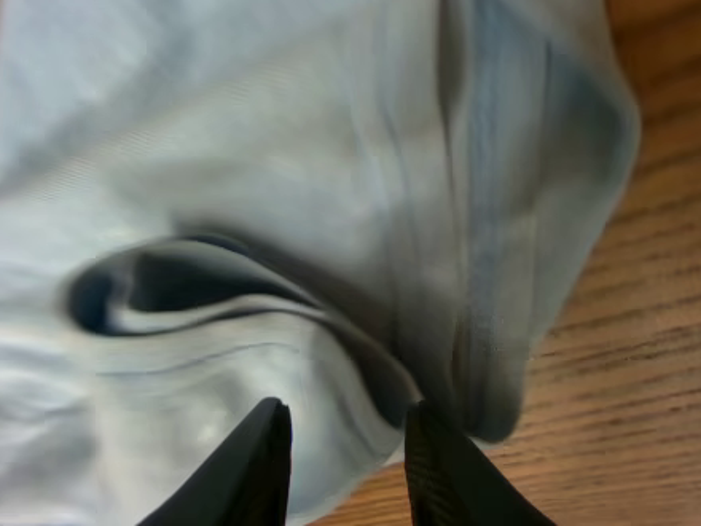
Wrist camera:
To line the hand up with the grey cloth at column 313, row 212, how far left or right, and how far up or down? Use mm. Return JSON. Use signs: + is right and down.
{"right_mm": -8, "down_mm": -25}
Project the fingertip-to-grey cloth vector onto the approach axis: how long is it? Use mm. Return JSON.
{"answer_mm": 43}
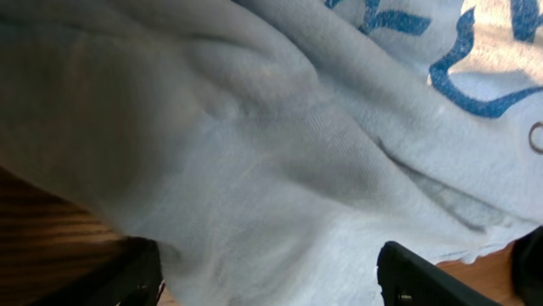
To line the hand up with the grey cloth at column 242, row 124, how far left or right, and how far up or down? Use mm. Return JSON. Use signs: + is right and down.
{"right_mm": -9, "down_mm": -41}
Project the fingertip-to-grey cloth vector onto the approach axis: how long is it? Use mm. Return JSON.
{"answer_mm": 15}
